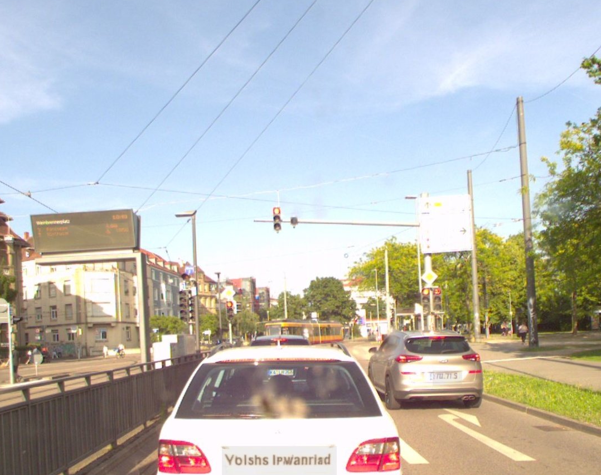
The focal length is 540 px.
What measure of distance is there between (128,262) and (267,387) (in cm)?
598

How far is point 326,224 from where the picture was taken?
19.9 metres

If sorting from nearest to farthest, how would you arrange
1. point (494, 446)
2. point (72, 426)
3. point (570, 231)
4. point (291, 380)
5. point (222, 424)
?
point (222, 424) < point (291, 380) < point (72, 426) < point (494, 446) < point (570, 231)

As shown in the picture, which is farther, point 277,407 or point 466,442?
point 466,442

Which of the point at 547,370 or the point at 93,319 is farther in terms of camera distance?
the point at 93,319

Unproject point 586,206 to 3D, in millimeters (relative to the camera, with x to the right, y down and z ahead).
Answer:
(12370, -1156, 24688)

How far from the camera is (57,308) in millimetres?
74556

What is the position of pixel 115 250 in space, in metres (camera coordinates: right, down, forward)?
(-3.05, 0.23, 8.82)

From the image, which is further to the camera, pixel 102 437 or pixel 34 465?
pixel 102 437

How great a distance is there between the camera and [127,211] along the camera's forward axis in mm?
8722

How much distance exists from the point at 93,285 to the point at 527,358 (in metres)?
63.7

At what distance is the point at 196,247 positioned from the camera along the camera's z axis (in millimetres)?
14220

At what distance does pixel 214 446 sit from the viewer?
3.26m

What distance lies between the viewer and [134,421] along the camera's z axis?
7.05m

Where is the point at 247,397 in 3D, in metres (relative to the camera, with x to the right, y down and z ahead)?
(-0.41, 1.18, 3.88)

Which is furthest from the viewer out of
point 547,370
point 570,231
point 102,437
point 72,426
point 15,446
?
point 570,231

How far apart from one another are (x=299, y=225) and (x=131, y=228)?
36.9ft

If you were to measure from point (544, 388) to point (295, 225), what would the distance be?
33.2ft

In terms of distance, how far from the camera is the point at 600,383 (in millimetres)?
12309

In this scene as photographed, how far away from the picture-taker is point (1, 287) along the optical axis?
4352cm

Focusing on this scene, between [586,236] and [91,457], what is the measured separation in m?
25.4

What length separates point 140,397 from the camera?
7441 mm

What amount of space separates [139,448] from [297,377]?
4.06 meters
